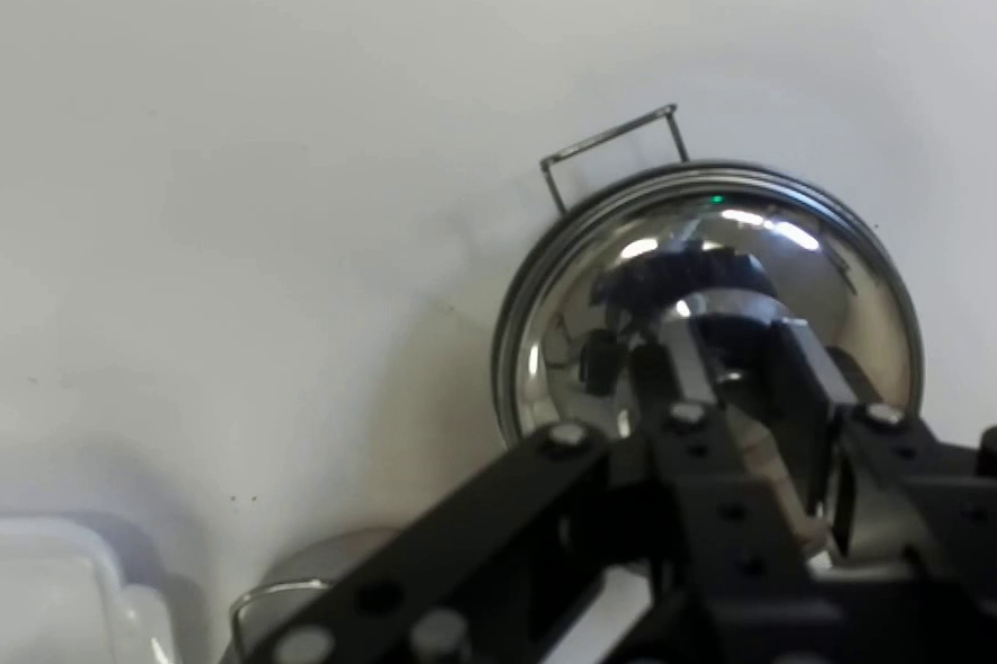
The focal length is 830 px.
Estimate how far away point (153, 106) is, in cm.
21.6
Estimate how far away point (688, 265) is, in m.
0.198
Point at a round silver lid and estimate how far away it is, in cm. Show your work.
Pixel: (718, 238)
Edges: (501, 312), (899, 278)
Apparent size = √((899 − 501)² + (312 − 278)²) = 399 px
Actual size ≈ 9.9 cm
Depth = focal length × actual size ÷ apparent size = 830 × 9.9 ÷ 399 = 20.6 cm
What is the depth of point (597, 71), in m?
0.218
